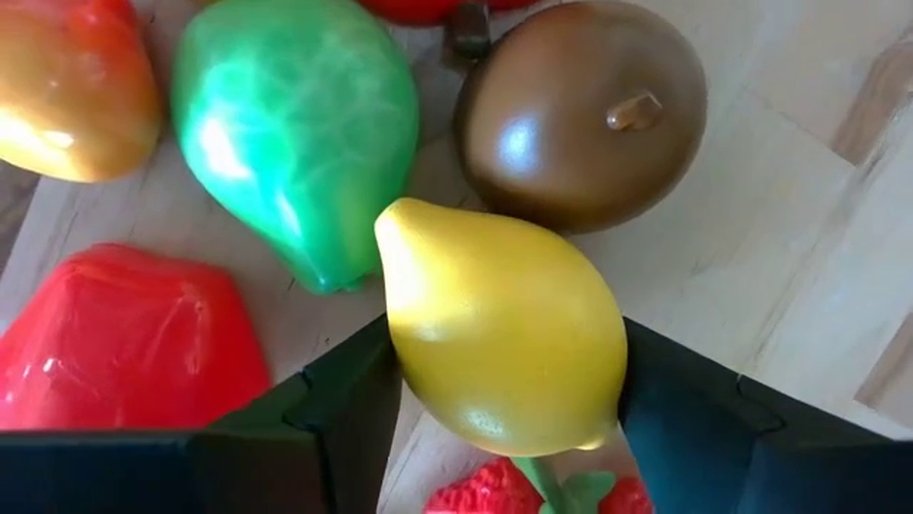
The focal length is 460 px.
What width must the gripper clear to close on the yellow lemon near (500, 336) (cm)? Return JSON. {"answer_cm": 4.4}
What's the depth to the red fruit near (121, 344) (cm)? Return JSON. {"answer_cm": 8.6}
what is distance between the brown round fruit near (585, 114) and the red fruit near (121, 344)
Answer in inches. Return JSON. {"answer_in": 3.8}
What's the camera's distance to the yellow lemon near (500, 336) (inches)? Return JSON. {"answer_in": 3.0}
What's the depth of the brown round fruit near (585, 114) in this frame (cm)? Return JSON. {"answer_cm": 8.2}
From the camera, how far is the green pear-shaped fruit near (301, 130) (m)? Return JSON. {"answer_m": 0.081}
